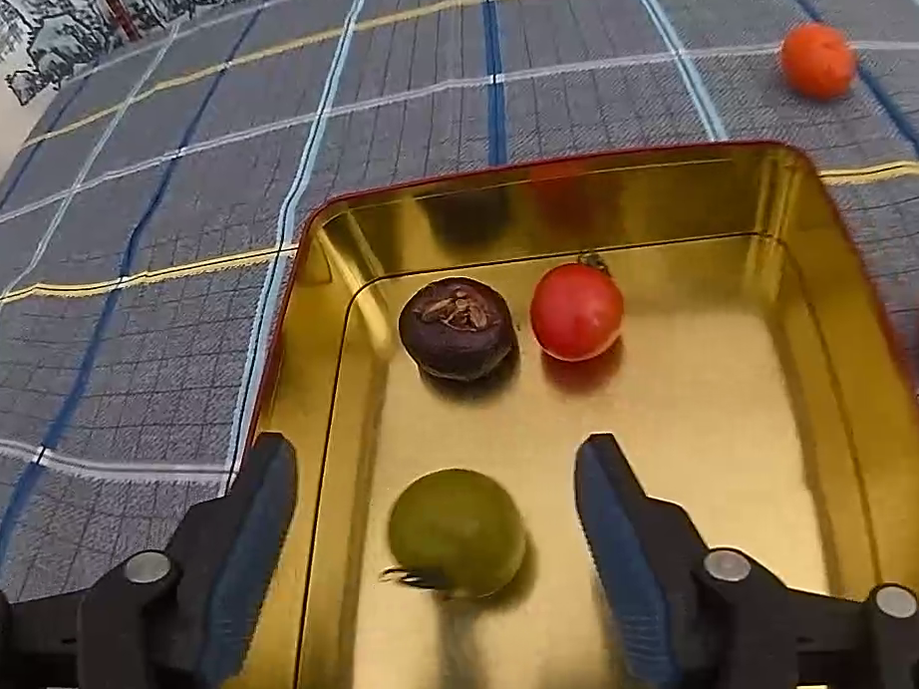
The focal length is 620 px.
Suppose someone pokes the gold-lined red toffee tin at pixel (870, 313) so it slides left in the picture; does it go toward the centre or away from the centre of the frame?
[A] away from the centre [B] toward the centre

B

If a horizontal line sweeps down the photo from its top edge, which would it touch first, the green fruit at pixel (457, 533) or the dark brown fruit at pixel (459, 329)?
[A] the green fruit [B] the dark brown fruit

B

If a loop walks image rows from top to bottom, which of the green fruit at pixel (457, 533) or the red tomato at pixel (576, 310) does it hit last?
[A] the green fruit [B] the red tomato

A

